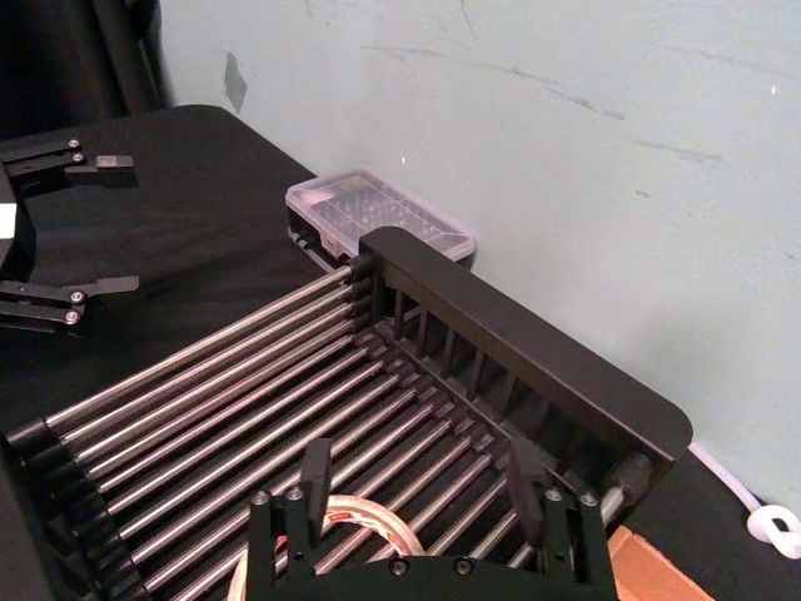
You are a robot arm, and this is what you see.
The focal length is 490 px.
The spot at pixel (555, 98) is 0.172 meters above the table.
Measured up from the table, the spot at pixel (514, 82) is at 0.172 meters.
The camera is 0.272 meters above the table.
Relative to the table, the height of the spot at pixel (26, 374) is 0.000 meters.
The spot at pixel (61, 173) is 0.141 meters above the table.
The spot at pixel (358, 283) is 0.063 meters above the table.
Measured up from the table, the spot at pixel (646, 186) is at 0.146 meters.
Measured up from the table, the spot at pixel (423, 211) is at 0.049 meters.
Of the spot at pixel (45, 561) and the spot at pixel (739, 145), the spot at pixel (739, 145) is higher.
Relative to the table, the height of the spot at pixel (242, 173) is 0.000 meters.
